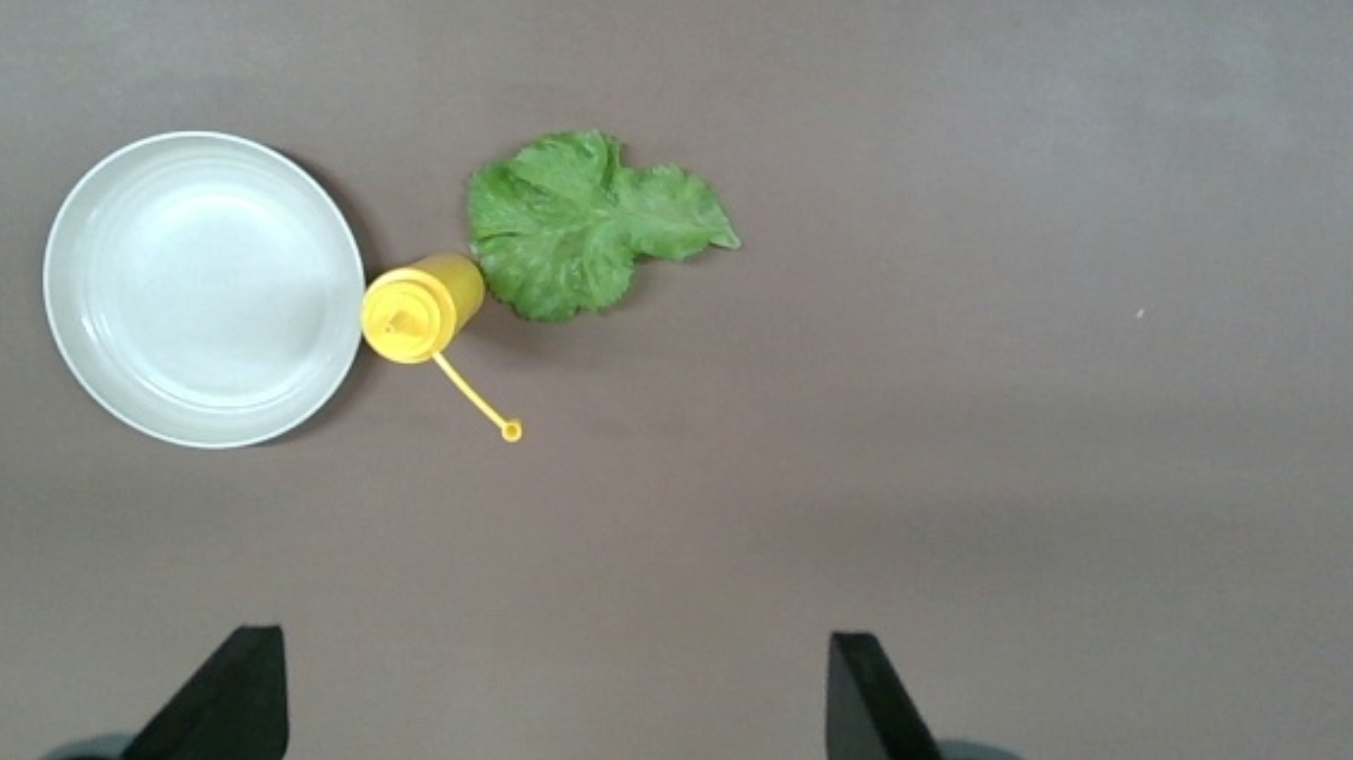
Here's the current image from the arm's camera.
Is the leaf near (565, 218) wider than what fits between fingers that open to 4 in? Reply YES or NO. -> YES
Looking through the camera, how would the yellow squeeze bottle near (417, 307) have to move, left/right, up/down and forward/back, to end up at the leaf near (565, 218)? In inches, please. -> right: 2.5 in, up: 2.2 in and forward: 5.2 in
